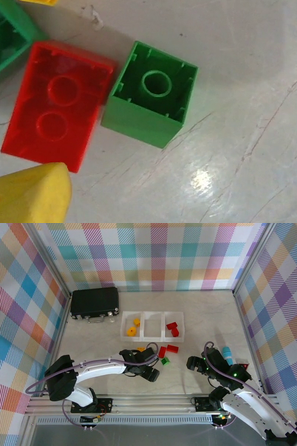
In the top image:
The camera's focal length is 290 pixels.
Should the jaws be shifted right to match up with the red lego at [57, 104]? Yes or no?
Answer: no
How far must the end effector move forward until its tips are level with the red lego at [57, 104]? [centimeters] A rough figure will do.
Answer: 3 cm more.
